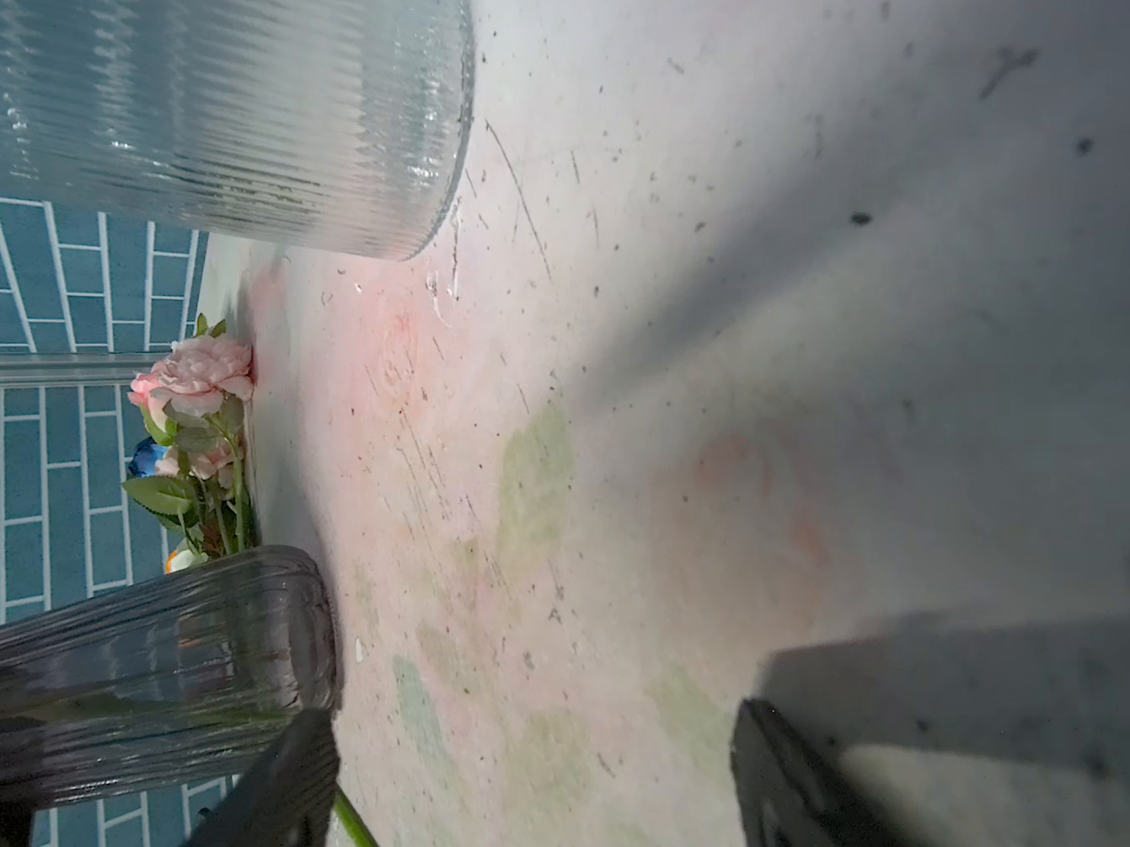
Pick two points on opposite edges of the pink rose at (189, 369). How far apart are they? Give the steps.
Physical span ≈ 5.4 cm
Edges: (181, 341), (202, 414)
Span in the image = √((202 - 181)² + (414 - 341)²) = 76 px
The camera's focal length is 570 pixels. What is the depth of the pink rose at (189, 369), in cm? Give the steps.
Distance from the camera = focal length × physical span / span in the image = 570 × 5.4 / 76 = 40.5 cm
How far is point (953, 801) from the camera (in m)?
0.075
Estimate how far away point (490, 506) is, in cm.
16.6
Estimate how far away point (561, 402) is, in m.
0.137
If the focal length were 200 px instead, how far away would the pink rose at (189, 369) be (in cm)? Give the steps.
Distance from the camera = focal length × physical span / span in the image = 200 × 5.4 / 76 = 14.2 cm
